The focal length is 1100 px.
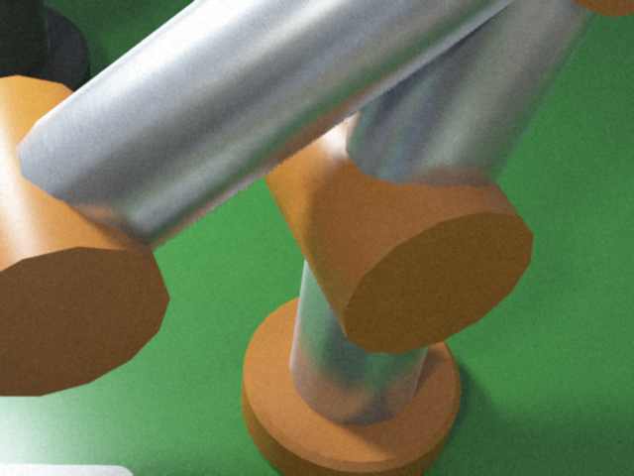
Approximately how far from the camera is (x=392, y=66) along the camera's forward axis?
41.4 cm

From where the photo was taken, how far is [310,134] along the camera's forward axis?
0.432 metres

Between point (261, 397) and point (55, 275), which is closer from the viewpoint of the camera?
point (55, 275)

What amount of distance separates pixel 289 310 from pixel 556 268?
0.661 feet

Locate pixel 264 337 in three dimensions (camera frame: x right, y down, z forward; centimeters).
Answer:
(-3.0, 5.8, 63.5)

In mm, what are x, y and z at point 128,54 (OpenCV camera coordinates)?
(-77, -75, 446)

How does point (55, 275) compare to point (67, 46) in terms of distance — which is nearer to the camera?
point (55, 275)

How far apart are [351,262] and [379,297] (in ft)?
0.075

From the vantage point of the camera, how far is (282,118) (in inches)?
16.47

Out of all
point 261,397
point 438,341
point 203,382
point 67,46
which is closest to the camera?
point 438,341

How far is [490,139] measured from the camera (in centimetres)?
45.4

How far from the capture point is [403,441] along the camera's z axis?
1.963 feet

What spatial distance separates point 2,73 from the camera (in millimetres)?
745

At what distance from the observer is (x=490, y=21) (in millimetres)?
416

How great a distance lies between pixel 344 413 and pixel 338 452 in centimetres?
2.1

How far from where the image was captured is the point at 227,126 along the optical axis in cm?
41.7

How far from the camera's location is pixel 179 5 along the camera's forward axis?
2.913ft

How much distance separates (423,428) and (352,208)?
0.592ft

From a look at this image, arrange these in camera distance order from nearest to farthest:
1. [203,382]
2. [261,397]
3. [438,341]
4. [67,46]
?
1. [438,341]
2. [261,397]
3. [203,382]
4. [67,46]

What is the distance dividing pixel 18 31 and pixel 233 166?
0.358 metres

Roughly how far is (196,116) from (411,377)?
0.230 metres

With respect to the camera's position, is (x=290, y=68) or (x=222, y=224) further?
(x=222, y=224)

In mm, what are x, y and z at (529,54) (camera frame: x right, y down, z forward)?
(82, -71, 424)
